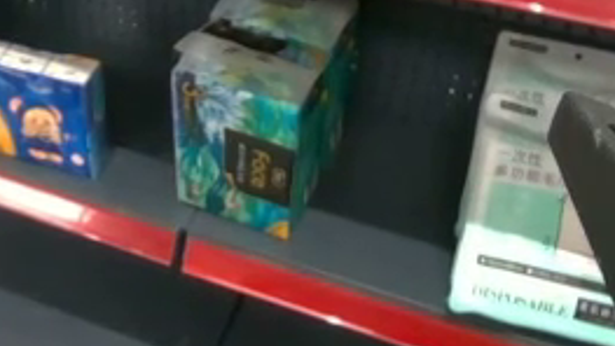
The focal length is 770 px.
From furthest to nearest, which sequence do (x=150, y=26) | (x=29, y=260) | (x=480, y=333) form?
(x=29, y=260) → (x=150, y=26) → (x=480, y=333)

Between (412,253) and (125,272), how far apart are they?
0.522 meters

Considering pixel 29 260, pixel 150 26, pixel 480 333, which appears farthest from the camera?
pixel 29 260

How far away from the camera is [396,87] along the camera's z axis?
90.5 centimetres

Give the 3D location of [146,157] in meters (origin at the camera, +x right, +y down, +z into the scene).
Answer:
(-0.187, -0.017, 0.867)

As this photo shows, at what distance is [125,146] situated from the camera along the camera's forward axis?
2.881ft

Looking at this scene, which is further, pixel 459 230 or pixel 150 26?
pixel 150 26

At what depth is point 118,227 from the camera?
0.812 m

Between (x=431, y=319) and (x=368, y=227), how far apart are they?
0.123 meters

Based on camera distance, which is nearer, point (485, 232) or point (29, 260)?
point (485, 232)

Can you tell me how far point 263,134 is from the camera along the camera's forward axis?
0.718 metres

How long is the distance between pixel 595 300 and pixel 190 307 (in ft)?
1.921

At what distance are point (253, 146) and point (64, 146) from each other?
8.89 inches

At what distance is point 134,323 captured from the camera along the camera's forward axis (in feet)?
3.628

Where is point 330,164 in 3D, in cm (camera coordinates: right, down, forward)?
(2.1, -0.9, 87.1)

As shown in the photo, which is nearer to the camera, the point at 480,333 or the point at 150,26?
the point at 480,333

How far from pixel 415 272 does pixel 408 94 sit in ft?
0.712

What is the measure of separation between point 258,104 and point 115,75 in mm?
333

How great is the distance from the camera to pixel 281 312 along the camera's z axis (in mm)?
1146

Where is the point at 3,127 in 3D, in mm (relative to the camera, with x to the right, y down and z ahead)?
(-338, -50, 816)

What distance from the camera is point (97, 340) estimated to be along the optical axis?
1.082 metres

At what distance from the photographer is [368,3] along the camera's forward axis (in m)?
0.854

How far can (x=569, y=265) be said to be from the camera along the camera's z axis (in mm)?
763
